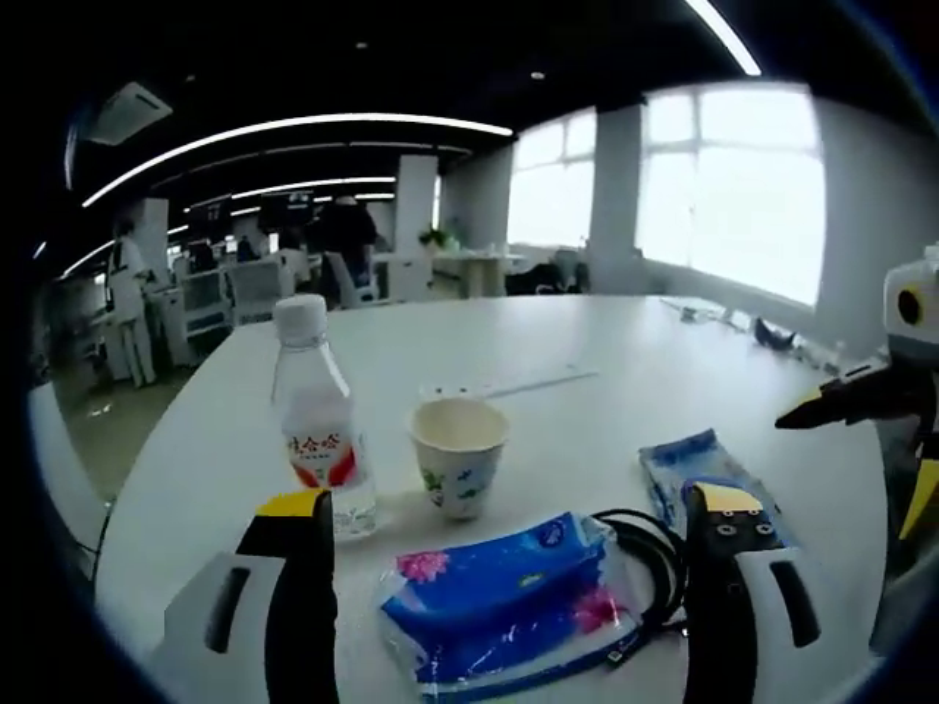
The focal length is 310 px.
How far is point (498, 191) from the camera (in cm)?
442.4
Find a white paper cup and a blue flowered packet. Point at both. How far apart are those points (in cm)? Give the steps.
White paper cup: pixel (458, 433), depth ~ 24.6 cm
Blue flowered packet: pixel (484, 619), depth ~ 12.5 cm
Offset across the image ~ 8.5 cm
Depth offset = 24.6 - 12.5 = 12.1 cm
Straight-line distance = sqrt(offset across the image**2 + depth offset**2) = sqrt(8.5**2 + 12.1**2) = 14.8 cm
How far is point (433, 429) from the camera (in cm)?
23.7
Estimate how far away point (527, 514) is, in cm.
23.7
